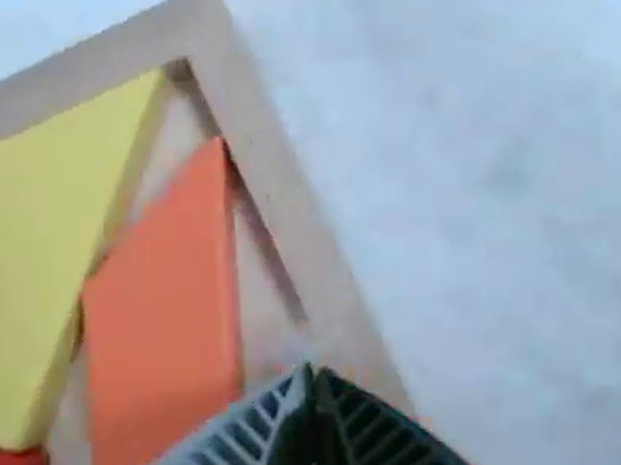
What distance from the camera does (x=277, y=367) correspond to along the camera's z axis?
0.128m

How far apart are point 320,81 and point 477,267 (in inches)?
1.71

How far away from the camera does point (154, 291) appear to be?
0.414 feet

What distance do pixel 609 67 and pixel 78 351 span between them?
10.6 cm

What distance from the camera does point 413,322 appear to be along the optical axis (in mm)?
126

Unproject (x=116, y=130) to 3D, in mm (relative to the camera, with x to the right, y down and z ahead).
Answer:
(-34, -18, 129)

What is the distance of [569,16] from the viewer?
0.126 m

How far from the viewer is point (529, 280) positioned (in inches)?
4.88

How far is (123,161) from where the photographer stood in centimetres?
12.9

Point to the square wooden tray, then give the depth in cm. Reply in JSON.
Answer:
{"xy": [264, 145], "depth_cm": 12.9}

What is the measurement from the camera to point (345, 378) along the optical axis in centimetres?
12.5

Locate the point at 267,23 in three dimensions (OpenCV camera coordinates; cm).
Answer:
(-0.8, -3.8, 13.2)

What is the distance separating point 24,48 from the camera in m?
0.136

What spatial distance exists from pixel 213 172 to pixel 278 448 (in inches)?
1.97
